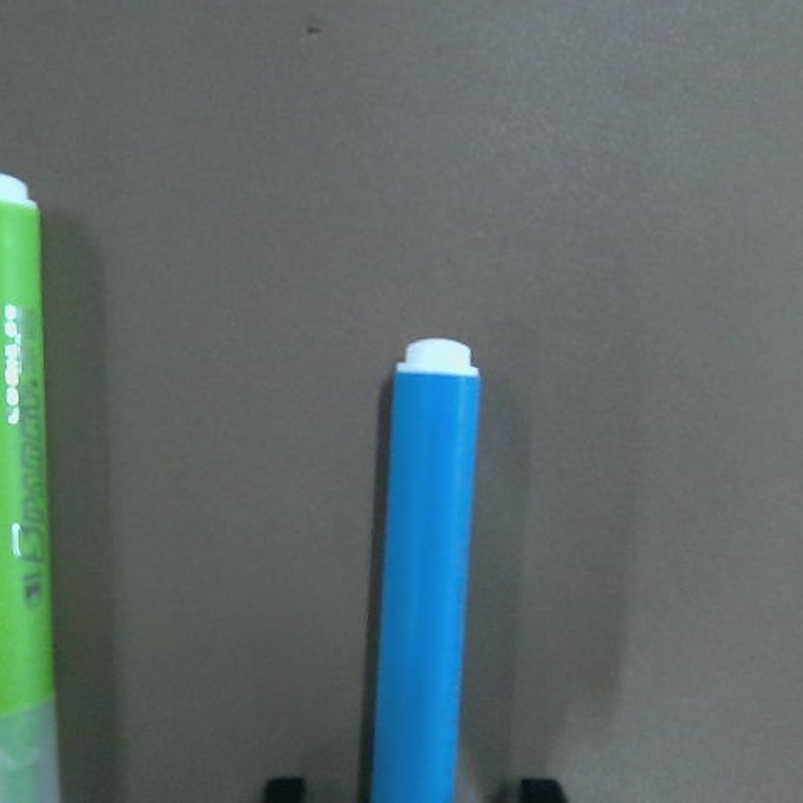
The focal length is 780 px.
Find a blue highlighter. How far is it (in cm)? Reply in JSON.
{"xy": [435, 383], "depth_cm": 13.8}
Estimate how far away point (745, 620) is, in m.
0.15
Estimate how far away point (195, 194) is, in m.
0.15
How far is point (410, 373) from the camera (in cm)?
14.0
